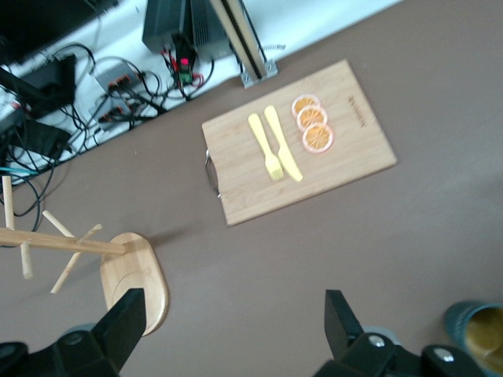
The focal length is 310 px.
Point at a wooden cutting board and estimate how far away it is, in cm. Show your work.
Location: (360, 152)
Edges: (216, 171), (372, 111)
Span in the image = sqrt((372 - 216)**2 + (171 - 111)**2) = 167 px
Real span ~ 32.2 cm
Distance = focal length * real span / span in the image = 310 * 32.2 / 167 = 59.8 cm
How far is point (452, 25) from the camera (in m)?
0.575
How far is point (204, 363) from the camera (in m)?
0.553
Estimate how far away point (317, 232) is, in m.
0.552
